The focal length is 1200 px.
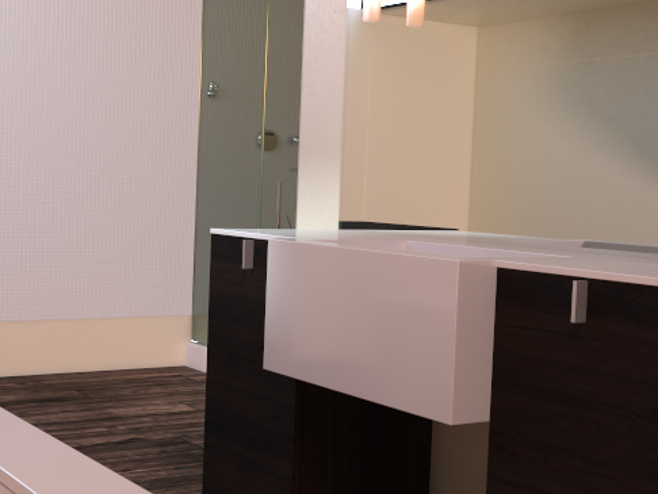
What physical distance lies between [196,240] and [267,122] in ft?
2.95

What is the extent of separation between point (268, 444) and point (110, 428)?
213 centimetres

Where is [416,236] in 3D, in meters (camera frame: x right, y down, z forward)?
(0.20, -0.02, 2.74)

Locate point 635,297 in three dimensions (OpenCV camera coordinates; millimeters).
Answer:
(435, 71, 1695)

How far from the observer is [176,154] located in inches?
238

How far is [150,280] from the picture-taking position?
601 centimetres

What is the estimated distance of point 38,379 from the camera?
561cm

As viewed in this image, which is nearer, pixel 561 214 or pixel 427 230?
pixel 561 214

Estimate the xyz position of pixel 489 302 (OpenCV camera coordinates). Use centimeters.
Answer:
(26, 9, 195)

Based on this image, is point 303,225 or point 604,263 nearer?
point 604,263

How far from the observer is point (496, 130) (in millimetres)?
2509

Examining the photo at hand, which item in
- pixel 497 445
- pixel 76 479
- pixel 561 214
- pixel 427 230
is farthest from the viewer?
pixel 427 230

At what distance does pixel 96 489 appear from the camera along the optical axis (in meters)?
1.20

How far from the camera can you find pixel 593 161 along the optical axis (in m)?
2.27

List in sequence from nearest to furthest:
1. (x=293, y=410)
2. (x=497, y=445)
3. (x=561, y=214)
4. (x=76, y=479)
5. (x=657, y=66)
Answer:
(x=76, y=479), (x=497, y=445), (x=657, y=66), (x=561, y=214), (x=293, y=410)

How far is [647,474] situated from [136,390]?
397cm

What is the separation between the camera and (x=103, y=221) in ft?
19.2

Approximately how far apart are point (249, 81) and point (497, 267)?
3.83 metres

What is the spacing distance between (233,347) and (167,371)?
331cm

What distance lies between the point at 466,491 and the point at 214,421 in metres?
0.61

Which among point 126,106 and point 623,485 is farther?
point 126,106

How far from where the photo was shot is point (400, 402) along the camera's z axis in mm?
2045

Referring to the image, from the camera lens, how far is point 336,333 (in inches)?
87.1
